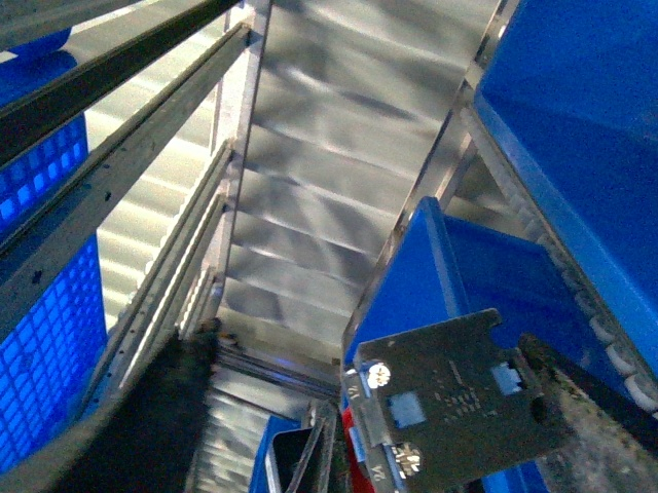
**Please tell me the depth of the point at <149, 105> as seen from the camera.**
Around 48.2 centimeters.

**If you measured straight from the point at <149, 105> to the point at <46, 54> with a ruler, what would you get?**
Roughly 17.5 centimeters.

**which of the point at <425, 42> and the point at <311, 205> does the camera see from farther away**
The point at <311, 205> is the farther one.

